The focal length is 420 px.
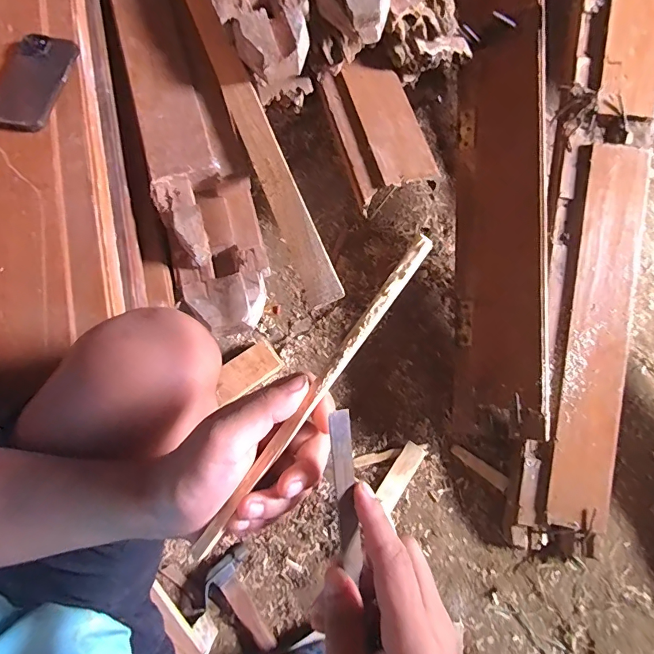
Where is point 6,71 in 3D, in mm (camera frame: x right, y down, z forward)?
(-430, -342, 556)

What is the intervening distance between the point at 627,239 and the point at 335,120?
0.512 meters

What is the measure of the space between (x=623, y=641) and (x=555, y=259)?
1.961 feet

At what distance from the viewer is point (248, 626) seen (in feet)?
2.030

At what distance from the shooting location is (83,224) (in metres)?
0.493

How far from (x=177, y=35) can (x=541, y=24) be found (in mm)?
591

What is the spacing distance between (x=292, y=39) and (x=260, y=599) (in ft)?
2.711

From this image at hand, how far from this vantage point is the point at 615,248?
2.162 feet

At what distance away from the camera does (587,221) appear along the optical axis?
664mm

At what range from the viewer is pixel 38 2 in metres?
0.606

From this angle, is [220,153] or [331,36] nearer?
[220,153]

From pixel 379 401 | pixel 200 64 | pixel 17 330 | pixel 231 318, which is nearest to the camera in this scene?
pixel 17 330

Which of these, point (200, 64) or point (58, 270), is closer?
point (58, 270)

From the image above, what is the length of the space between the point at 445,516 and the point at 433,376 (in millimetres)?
240

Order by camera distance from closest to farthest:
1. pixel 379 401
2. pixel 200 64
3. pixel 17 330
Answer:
pixel 17 330, pixel 200 64, pixel 379 401

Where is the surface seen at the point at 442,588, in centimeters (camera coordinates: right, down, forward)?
(18.4, 41.8, 66.3)

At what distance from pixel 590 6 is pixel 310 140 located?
21.88 inches

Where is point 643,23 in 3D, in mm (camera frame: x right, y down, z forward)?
(518, -496, 679)

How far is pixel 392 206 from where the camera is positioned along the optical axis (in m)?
0.893

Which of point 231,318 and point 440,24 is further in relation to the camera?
point 440,24

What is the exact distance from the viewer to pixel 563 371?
25.52 inches

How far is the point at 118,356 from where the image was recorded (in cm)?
28.6

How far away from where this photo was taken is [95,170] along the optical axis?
0.533 metres
